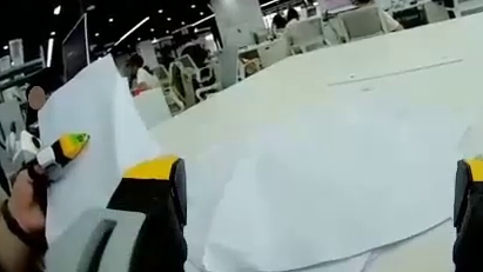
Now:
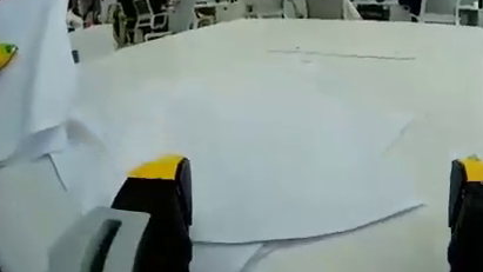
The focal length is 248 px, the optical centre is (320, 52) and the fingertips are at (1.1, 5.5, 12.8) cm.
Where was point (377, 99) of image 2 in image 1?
[434, 111]
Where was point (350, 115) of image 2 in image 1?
[413, 132]
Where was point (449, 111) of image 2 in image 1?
out of view
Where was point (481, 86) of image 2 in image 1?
out of view
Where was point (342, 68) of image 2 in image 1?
[396, 88]
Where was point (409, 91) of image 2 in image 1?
[460, 95]
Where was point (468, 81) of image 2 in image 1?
out of view
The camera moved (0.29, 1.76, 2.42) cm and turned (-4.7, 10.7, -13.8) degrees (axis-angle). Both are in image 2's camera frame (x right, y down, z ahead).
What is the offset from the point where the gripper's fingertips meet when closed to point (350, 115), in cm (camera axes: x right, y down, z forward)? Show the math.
In image 1: (413, 132)
Lens distortion: too large to triangulate
Estimated depth ~ 22.8 cm
Right of the camera ~ 2.9 cm
Down from the camera ~ 6.0 cm
From the fingertips = (right, down, depth) - fingertips = (2.9, 6.0, 22.8) - (1.1, 5.5, 12.8) = (1.8, 0.5, 10.0) cm
Would the fingertips close on that exact spot? no
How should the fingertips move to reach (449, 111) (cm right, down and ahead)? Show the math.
In image 1: out of view, so can't triangulate
Estimated depth ~ 22.7 cm
Right of the camera ~ 13.4 cm
Down from the camera ~ 6.1 cm
From the fingertips = (right, down, depth) - fingertips = (13.4, 6.1, 22.7) - (1.1, 5.5, 12.8) = (12.3, 0.6, 9.9) cm
Would the fingertips close on that exact spot? no
